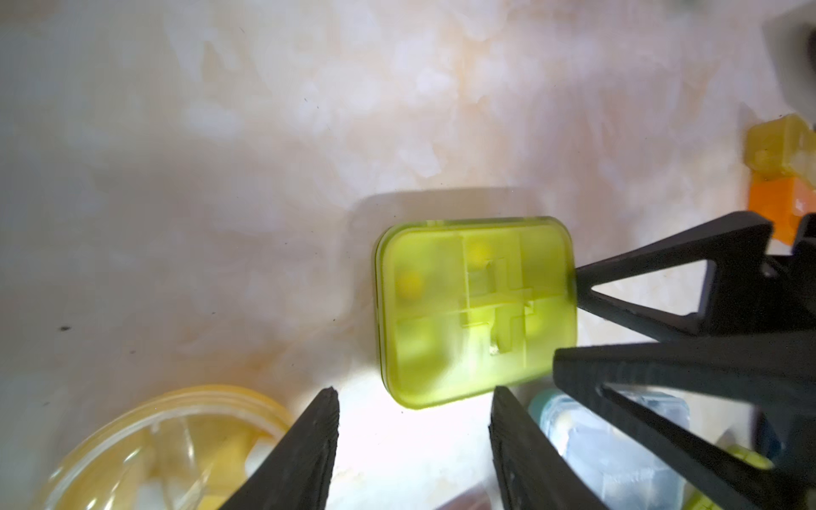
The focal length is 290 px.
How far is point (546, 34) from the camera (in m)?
0.162
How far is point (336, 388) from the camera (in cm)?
12.0
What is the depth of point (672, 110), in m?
0.206
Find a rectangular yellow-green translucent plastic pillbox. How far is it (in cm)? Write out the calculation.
Location: (474, 282)
Edges: (471, 220), (480, 392)
Size in pixels = √((480 − 471)² + (392 − 220)²) = 172 px
Physical size ≈ 6.9 cm
Distance = focal length × physical size / size in pixels = 290 × 6.9 / 172 = 11.6 cm
